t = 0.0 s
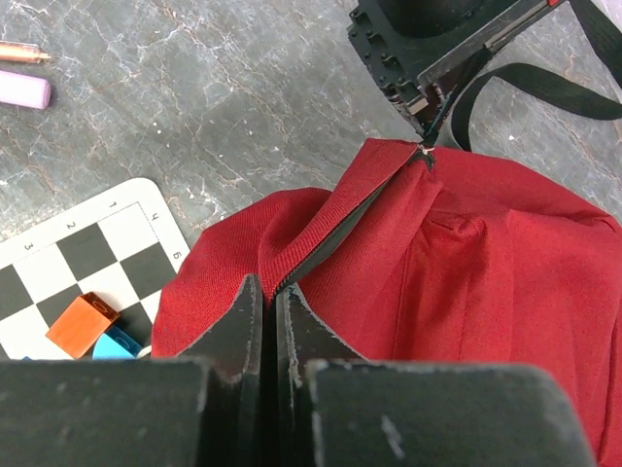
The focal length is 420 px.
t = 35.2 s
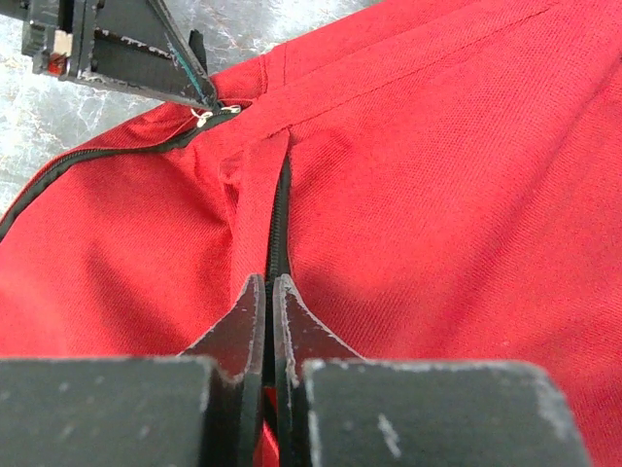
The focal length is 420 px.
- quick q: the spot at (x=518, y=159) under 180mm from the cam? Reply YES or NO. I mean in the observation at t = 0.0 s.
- NO
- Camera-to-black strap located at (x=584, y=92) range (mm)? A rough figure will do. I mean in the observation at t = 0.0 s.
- ~426mm
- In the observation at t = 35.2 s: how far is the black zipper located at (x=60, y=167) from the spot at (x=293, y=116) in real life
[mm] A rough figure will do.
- ~130mm
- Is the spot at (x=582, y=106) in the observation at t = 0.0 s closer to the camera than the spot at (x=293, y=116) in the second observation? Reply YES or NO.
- NO
